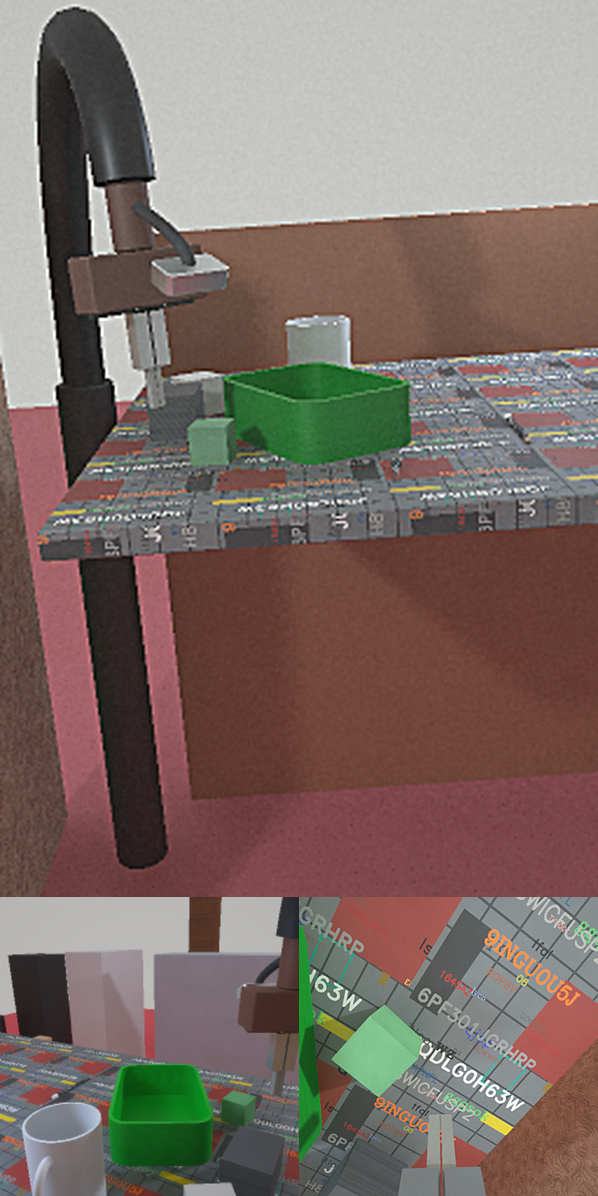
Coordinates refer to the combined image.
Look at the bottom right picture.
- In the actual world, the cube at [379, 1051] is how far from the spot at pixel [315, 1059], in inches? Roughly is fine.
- 3 in
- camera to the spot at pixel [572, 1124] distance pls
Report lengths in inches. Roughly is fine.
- 20 in
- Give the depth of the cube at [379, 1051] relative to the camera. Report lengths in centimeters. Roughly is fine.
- 17 cm
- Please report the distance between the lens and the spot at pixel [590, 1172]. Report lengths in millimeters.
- 417 mm
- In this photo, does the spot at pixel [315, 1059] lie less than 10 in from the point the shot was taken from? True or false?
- true
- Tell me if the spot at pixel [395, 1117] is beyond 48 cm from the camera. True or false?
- false
